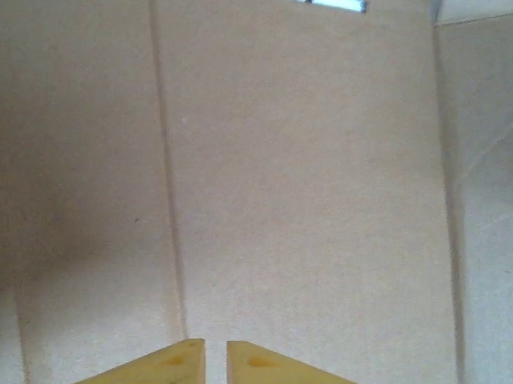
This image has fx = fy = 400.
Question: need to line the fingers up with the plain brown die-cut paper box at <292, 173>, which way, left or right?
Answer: My answer: right.

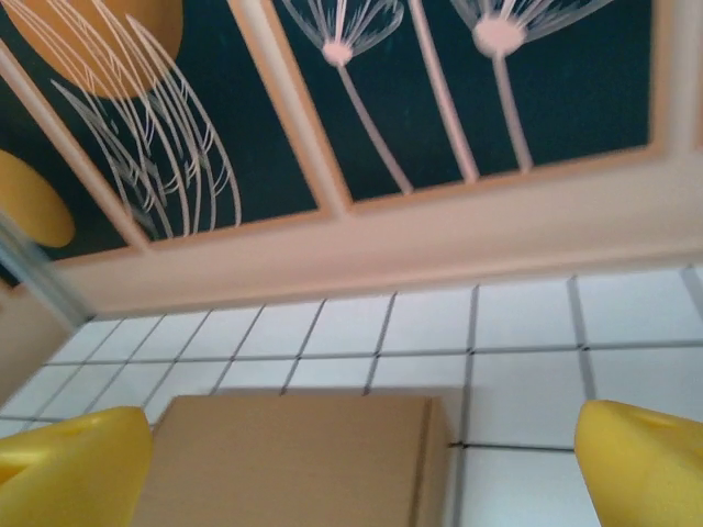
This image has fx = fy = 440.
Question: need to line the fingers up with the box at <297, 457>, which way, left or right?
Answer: My answer: left.

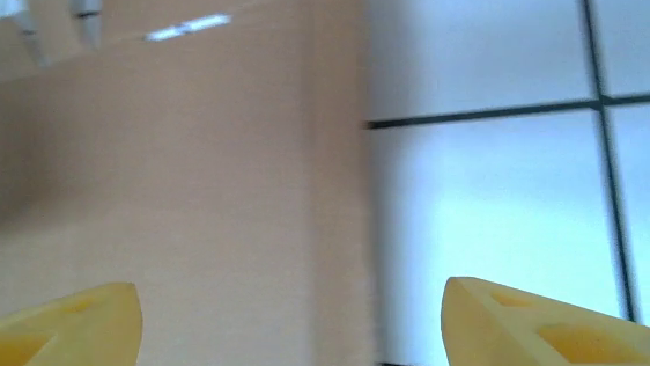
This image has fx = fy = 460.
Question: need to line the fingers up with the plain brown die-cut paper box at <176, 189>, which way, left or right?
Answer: My answer: left.

